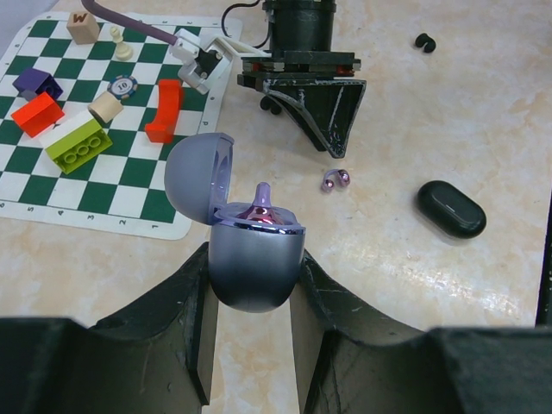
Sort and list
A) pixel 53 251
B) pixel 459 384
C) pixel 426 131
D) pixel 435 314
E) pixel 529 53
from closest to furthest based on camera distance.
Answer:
pixel 459 384
pixel 435 314
pixel 53 251
pixel 426 131
pixel 529 53

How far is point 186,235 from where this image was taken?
0.379 m

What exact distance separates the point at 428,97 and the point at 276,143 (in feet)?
0.614

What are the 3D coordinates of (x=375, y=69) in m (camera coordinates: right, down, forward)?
(0.123, -0.171, 0.469)

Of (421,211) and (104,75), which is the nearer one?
(421,211)

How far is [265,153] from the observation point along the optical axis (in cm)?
42.0

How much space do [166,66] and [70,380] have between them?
1.669 feet

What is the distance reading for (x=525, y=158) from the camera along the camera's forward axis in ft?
1.333

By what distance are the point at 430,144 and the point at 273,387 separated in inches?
11.73

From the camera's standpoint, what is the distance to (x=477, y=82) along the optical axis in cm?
45.4

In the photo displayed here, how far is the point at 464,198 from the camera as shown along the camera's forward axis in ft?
1.192

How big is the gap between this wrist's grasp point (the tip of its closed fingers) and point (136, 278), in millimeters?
253

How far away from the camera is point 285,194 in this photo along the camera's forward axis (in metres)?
0.397

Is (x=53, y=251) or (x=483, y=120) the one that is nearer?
(x=53, y=251)

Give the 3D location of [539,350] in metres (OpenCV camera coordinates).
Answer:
(0.023, 0.013, 0.034)

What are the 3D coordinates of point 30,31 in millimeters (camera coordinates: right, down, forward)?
(-365, -261, 526)

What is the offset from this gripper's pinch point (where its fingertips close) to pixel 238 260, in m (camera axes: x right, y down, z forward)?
(0.000, -0.005, -0.052)

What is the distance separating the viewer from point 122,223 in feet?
1.264

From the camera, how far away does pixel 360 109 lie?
44.2cm

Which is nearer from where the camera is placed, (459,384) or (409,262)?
(459,384)

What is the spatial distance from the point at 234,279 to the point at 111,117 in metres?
0.416

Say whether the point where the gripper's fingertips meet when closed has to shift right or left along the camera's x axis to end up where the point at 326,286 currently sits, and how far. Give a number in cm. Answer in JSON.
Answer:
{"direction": "right", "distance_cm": 2.3}

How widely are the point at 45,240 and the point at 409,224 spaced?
0.378m

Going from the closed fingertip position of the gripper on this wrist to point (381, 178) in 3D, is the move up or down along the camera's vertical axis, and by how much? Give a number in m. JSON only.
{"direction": "up", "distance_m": 0.049}

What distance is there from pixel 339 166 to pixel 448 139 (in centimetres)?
12.6

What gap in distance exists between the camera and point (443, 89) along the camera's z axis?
45.1 centimetres

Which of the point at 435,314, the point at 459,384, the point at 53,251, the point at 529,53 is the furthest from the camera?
the point at 529,53
